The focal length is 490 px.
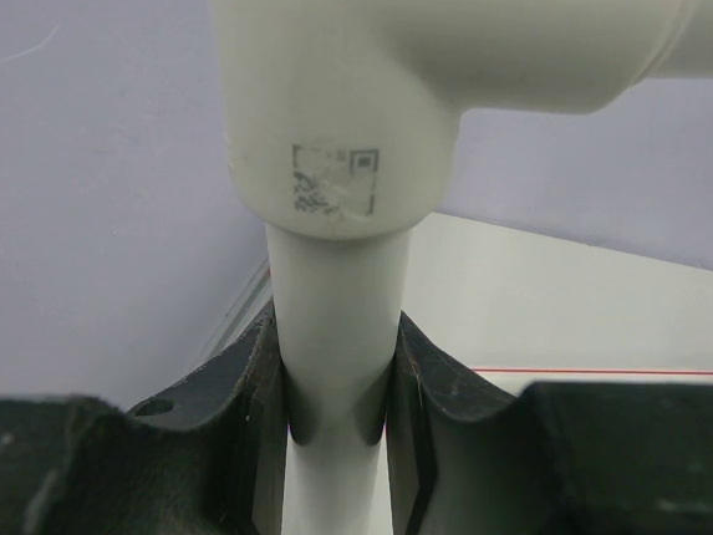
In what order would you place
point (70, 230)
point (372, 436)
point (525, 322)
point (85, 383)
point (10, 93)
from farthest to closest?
point (525, 322) → point (85, 383) → point (70, 230) → point (10, 93) → point (372, 436)

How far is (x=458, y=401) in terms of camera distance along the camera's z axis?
0.079m

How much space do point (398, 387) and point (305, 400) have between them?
22mm

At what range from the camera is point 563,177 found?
55.3 cm

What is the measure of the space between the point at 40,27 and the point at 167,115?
0.123 meters

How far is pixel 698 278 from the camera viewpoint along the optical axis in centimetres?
55.7

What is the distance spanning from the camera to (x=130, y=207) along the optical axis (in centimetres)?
37.0

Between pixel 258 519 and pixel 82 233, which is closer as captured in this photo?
pixel 258 519

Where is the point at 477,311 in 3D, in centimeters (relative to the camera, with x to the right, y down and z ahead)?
(12.7, 4.6, 51.7)

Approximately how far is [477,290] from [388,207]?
485mm

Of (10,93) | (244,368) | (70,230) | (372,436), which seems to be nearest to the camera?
(244,368)

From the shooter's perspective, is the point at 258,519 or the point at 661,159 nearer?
the point at 258,519

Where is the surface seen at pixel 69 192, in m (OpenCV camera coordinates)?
(-0.187, -0.049, 0.312)

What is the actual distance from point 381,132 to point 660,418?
4.6 cm

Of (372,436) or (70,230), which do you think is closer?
(372,436)

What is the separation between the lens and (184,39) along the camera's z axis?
38.0cm

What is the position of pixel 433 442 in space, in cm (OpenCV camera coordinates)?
(1.2, 2.6, 7.4)

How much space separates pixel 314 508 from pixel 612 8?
0.466 feet

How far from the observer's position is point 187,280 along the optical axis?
1.557ft

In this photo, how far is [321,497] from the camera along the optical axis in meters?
0.140

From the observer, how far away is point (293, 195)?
7.1cm

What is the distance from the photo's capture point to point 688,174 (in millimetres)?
507

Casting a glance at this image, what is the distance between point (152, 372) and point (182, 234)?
13.2cm
